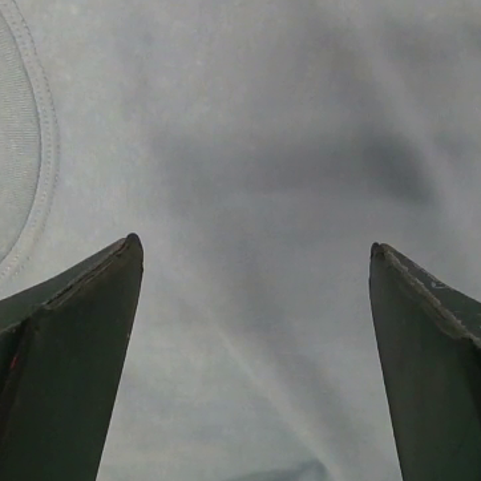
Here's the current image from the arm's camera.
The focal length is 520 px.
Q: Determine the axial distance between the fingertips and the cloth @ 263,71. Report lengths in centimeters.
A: 9.0
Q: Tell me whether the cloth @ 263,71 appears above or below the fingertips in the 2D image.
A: above
